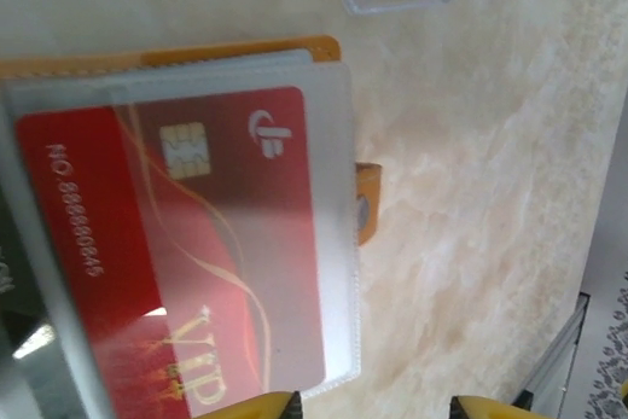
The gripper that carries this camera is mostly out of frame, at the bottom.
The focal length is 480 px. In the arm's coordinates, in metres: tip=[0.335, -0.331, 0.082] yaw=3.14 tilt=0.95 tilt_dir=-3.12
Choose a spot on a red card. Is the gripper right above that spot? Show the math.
Red card: pixel (199, 251)
Where the gripper would land: (229, 335)
Offset right in the image ≈ -0.003 m
Offset up in the image ≈ 0.024 m
Image right, in the arm's axes = (cos(yaw), sin(yaw)) = (cos(3.14), sin(3.14)) = (-1.000, 0.002)
Image up, in the arm's axes = (-sin(yaw), cos(yaw)) = (-0.002, -1.000)
Move = offset right × image right + offset up × image up = -0.003 × (-1.000, 0.002) + 0.024 × (-0.002, -1.000) = (0.003, -0.024) m
Goal = tip + move = (0.335, -0.331) + (0.003, -0.024) = (0.338, -0.355) m
Distance to move = √(0.003² + (-0.024)²) = 0.024 m
Lined up (within 0.02 m)? 0.024 ≥ 0.02, so no
